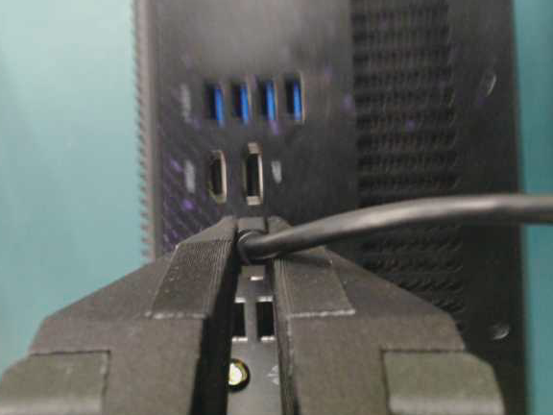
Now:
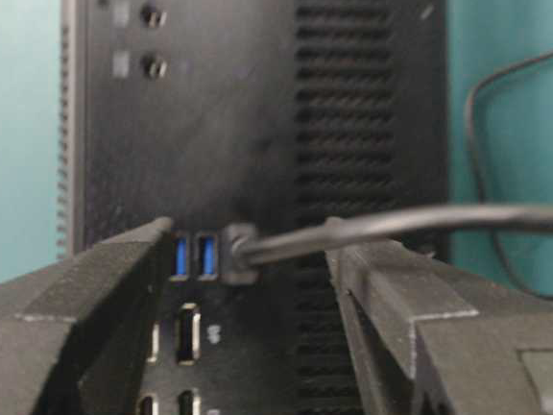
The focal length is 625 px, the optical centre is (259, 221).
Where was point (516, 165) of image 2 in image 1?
out of view
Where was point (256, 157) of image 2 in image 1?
[309, 6]
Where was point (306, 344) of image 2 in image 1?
[364, 180]
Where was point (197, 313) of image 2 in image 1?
[260, 155]
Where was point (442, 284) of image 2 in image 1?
on the gripper
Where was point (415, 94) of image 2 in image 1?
out of view
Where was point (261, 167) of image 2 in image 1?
[314, 15]
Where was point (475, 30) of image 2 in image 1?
out of view
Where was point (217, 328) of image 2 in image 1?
[279, 167]
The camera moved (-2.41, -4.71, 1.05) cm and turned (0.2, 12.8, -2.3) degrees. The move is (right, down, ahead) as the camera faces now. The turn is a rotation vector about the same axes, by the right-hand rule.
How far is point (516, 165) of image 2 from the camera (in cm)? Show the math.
Match in image 1: out of view, so can't triangulate
Depth: about 38.5 cm
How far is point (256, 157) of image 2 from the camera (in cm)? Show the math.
Match in image 1: (309, 6)
Lens distortion: small
With the camera's turn undone = (309, 6) rotated by (-0.2, -12.8, 2.3) degrees = (177, 7)
Disparity in y = 7 - 157 = -150 px
Pixels from centre = 7 - 221 = -214 px
Depth = (focal length * move down - pixels from centre * move ahead) / disparity = (625 * (-4.71) - (-214) * 1.05) / (-150) = (-2943.75 - (-224.7)) / (-150) = -2719.05 / (-150) = 18.1 cm
